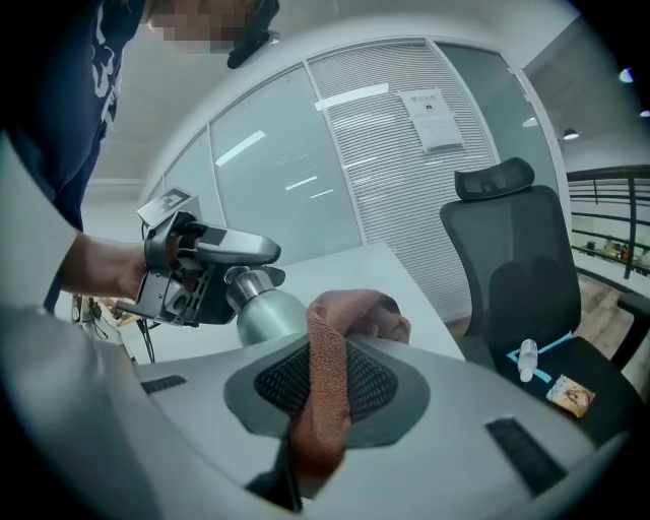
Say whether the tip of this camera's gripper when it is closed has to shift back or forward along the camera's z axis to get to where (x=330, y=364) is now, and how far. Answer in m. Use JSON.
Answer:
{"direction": "back", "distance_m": 0.025}

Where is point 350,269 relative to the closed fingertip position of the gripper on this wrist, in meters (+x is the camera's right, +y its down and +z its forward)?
(0.094, -0.016, 0.447)

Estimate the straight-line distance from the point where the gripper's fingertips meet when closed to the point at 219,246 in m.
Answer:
0.11

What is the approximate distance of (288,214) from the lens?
107.4cm

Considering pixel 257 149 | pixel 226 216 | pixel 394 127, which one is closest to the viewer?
pixel 394 127

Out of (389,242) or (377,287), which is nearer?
(377,287)

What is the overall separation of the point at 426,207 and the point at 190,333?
1.29 metres

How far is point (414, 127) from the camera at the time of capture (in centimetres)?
72.6

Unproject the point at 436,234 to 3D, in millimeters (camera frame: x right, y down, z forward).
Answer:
(712, -166, 876)

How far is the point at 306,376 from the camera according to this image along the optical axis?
83 millimetres

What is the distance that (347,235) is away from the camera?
1016 millimetres

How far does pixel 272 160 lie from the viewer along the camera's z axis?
1.00 meters

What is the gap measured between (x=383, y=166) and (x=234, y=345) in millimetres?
1114

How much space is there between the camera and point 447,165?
0.74 meters

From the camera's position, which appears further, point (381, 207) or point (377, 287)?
point (381, 207)

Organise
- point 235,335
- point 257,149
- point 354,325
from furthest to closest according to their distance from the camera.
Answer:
point 257,149
point 235,335
point 354,325

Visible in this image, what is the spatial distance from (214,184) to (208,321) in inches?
60.73

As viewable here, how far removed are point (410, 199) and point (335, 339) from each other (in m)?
1.03

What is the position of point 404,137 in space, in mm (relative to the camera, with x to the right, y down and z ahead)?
(495, -778, 768)

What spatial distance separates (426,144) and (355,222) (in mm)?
690

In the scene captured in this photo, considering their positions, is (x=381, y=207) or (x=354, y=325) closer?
(x=354, y=325)

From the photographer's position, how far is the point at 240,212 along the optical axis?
1.17m

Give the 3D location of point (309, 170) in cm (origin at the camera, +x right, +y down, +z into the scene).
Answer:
(-12.1, -61.3, 96.4)

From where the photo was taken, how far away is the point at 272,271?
19.7 cm

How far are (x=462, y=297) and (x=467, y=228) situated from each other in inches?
31.65

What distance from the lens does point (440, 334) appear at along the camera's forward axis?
152 millimetres

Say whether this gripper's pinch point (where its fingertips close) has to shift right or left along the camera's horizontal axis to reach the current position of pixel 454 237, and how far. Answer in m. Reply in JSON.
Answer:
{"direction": "right", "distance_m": 0.470}
